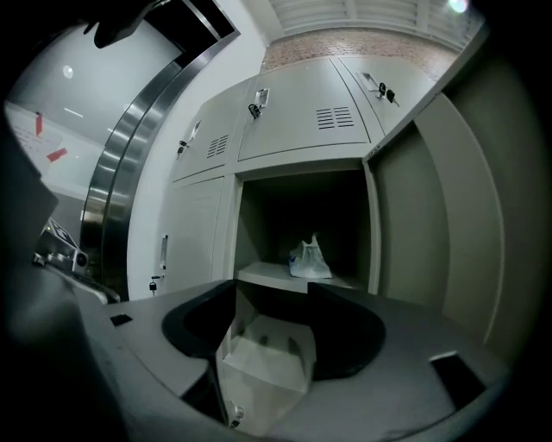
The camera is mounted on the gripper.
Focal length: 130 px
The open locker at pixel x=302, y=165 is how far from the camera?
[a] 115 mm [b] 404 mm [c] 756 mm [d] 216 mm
[d]
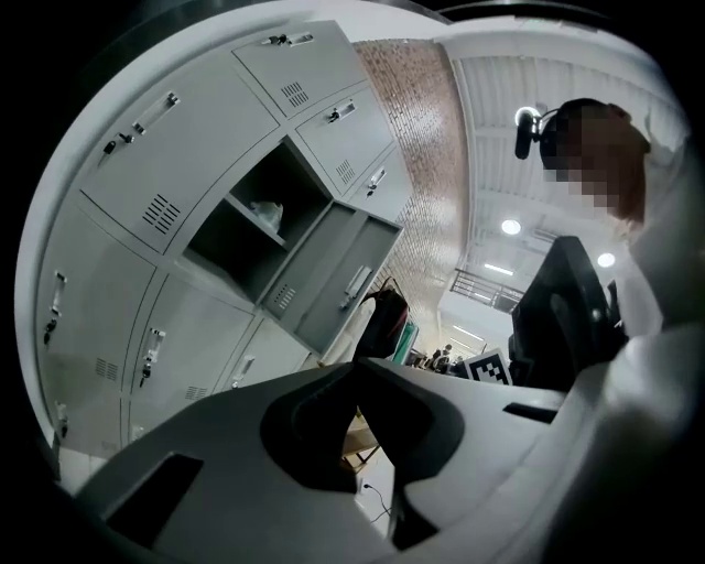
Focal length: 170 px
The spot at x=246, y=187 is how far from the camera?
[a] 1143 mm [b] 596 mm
[b]
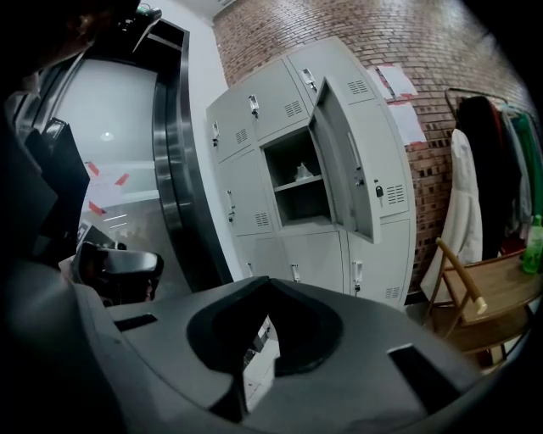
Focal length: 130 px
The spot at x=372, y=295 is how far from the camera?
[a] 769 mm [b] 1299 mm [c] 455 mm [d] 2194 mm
[c]
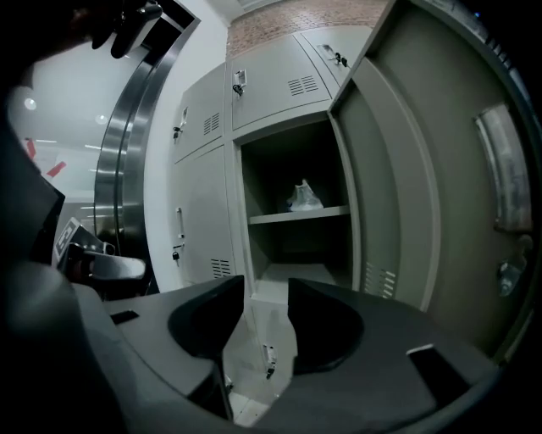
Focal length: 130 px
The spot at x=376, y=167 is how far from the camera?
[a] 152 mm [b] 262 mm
[a]
